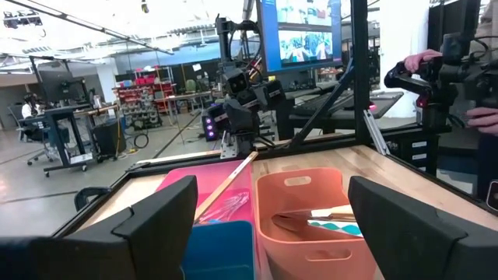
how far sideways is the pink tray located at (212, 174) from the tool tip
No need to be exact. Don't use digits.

left ninety-three millimetres

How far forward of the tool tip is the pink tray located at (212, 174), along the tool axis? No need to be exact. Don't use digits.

three hundred seventy-six millimetres

